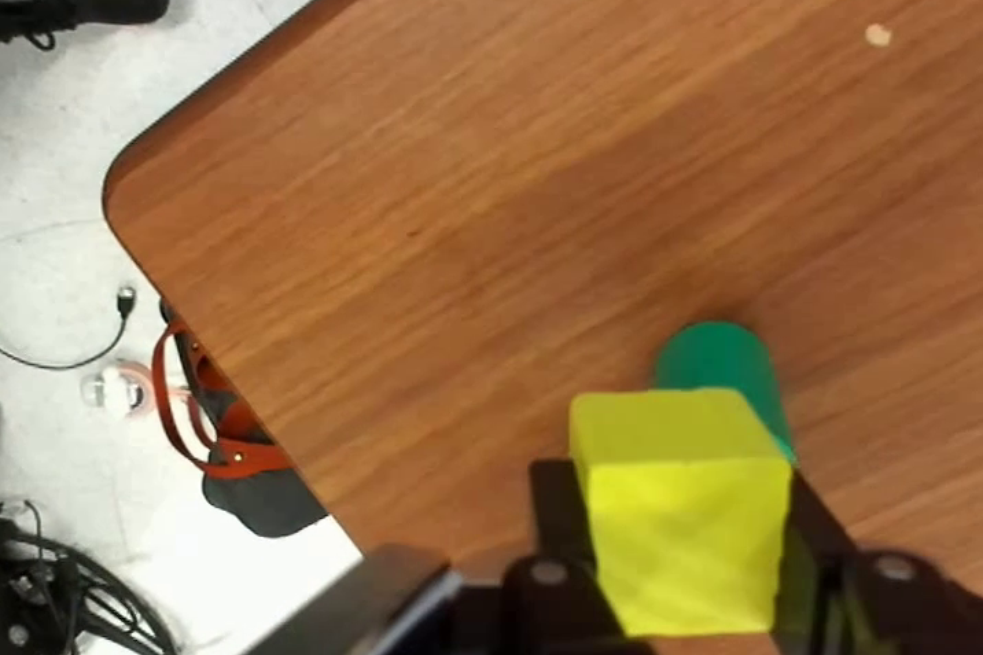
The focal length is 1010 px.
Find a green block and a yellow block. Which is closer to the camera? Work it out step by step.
Green block: pixel (721, 356), depth ≈ 23.7 cm
Yellow block: pixel (683, 523), depth ≈ 14.7 cm
Compare the depths: 14.7 < 23.7
Answer: yellow block
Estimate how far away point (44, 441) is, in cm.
121.9
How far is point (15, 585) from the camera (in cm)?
126.4
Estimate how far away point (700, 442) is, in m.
0.152
